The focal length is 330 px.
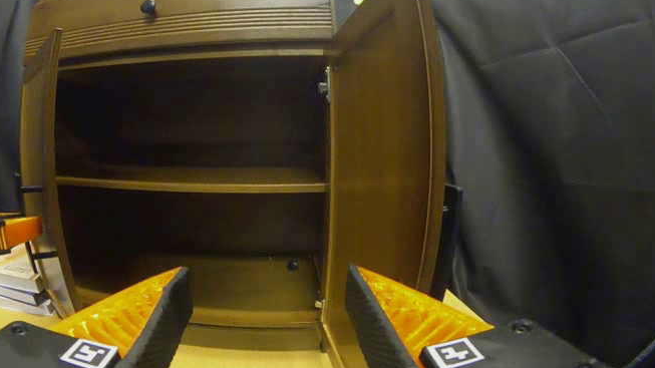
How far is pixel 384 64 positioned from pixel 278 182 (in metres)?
0.298

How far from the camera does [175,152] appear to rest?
0.754 meters

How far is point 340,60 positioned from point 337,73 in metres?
0.028

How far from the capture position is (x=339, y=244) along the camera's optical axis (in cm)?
45.7

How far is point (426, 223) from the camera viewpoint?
8.06 inches

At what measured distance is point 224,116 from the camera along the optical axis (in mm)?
753

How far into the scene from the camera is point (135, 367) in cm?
6.5

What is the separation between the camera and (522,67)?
77.9 cm

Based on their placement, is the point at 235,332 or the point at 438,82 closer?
the point at 438,82

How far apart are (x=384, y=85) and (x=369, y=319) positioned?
0.209 m

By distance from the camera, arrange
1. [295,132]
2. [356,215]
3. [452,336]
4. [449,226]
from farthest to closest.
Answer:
[295,132] > [356,215] > [449,226] > [452,336]

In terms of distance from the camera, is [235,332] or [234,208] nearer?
[235,332]

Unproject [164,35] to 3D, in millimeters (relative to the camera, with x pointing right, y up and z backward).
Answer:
(-239, 248, -388)

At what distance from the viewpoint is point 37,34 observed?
1.108ft

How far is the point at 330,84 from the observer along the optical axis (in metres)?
0.445

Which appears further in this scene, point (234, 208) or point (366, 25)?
point (234, 208)

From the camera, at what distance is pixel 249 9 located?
0.404 metres

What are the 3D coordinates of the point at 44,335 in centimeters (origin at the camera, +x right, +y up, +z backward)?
(-7.7, -5.7, -5.7)

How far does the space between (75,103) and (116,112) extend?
16.4cm

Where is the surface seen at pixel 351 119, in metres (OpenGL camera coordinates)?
(0.029, 0.084, -0.372)

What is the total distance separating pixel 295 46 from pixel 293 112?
35.3cm

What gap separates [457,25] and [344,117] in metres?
1.017

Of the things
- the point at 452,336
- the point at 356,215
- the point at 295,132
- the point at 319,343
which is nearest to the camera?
the point at 452,336
